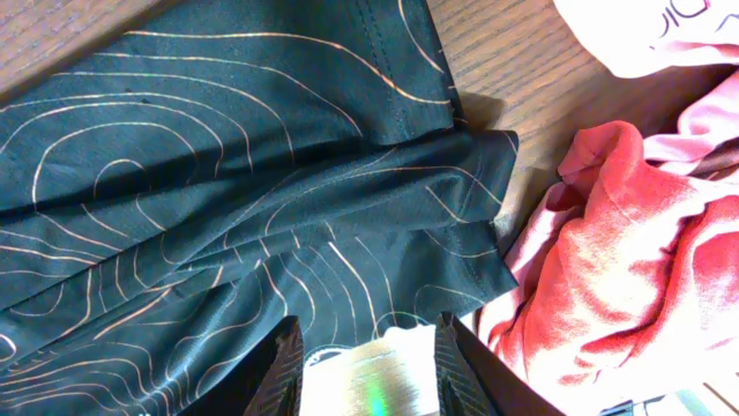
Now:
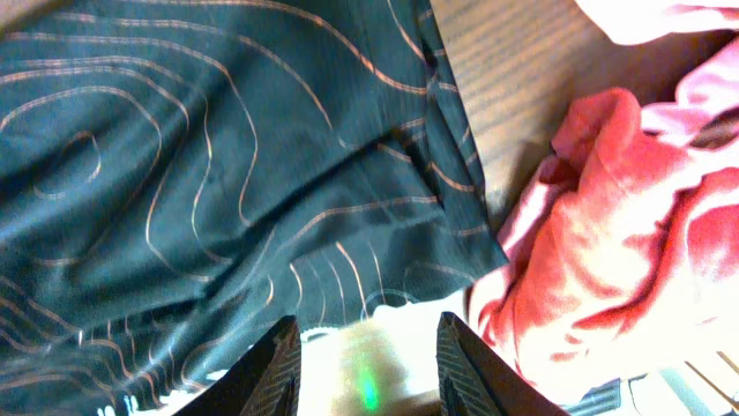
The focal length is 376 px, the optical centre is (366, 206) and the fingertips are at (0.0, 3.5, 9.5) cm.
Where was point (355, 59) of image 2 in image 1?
[375, 77]
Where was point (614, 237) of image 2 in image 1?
[621, 263]
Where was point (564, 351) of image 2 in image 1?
[573, 374]
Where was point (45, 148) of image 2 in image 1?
[84, 174]
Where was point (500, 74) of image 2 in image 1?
[507, 106]
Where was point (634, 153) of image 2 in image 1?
[638, 181]
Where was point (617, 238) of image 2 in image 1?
[623, 264]
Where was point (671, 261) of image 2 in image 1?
[677, 287]
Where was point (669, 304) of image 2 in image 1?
[677, 329]
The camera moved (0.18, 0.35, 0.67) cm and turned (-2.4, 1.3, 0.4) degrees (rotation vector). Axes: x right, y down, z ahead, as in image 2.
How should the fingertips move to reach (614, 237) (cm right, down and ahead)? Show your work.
Same point in image 1: (621, 263)
Lens distortion: small
Corrected for the turn = (621, 263) rotated by (2.4, -1.3, -0.4) degrees = (608, 245)
Parallax in y = 245 - 237 = 8 px, too small to triangulate
Depth ≈ 14.3 cm
Right of the camera ≈ 9.6 cm
Down from the camera ≈ 1.2 cm
Offset = (right, down, depth) - fingertips = (9.6, 1.2, 14.3) - (0.0, 3.5, 9.5) = (9.6, -2.3, 4.8) cm
Is that point where the fingertips would close? no
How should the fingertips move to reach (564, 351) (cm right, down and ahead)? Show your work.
Same point in image 1: (573, 374)
Lens distortion: small
Corrected for the turn = (573, 374) rotated by (2.4, -1.3, -0.4) degrees = (560, 352)
Parallax in x = 560 - 564 = -4 px, too small to triangulate
Depth ≈ 19.0 cm
Right of the camera = (x - centre x) * depth / focal length = (564 - 366) * 19.0 / 376 = 10.0 cm
Down from the camera = (y - centre y) * depth / focal length = (351 - 206) * 19.0 / 376 = 7.3 cm
Offset = (right, down, depth) - fingertips = (10.0, 7.3, 19.0) - (0.0, 3.5, 9.5) = (10.0, 3.8, 9.5) cm
Is that point where the fingertips would close? no
